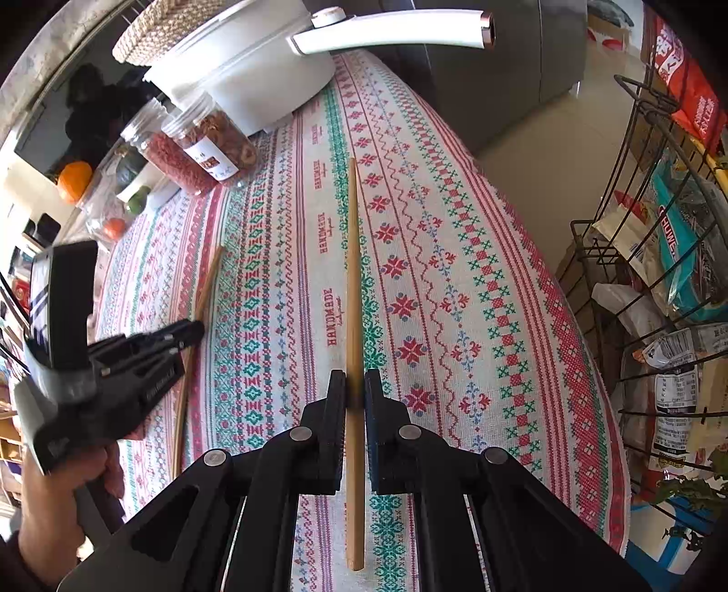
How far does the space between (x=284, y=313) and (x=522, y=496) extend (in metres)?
0.184

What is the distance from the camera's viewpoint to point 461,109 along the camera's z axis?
1.267 feet

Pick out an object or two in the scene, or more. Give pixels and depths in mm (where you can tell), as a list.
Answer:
- white pot (255,78): 216 mm
- single thicker wooden stick (353,273)

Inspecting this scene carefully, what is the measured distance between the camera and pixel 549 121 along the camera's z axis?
49.7 centimetres

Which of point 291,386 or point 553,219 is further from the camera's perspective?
point 553,219

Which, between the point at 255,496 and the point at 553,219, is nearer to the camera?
the point at 255,496

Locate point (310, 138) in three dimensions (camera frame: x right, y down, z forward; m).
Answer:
(-0.050, -0.187, 0.265)

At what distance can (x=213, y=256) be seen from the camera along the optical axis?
255mm

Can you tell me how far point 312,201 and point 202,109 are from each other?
5.78 inches

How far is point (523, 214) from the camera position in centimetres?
46.2

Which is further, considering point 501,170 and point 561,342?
point 501,170

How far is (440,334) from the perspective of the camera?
0.516 feet

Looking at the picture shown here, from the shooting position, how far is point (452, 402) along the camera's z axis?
0.141 meters

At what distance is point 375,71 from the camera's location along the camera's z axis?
0.277 m

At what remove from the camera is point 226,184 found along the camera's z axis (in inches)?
10.56

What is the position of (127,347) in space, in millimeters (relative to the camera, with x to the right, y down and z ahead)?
(-184, 32, 167)

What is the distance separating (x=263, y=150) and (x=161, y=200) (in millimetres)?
186

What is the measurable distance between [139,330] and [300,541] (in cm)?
29.7
